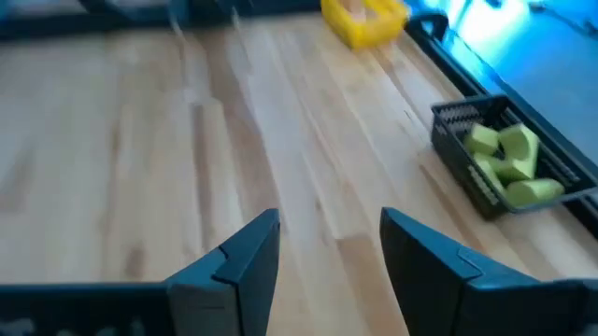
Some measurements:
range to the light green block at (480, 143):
36.4 centimeters.
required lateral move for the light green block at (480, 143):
Right.
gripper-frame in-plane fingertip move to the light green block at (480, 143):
20.0 centimeters to the right, 4.3 centimeters down.
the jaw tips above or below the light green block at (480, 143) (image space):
Below.
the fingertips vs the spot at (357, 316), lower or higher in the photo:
Higher.
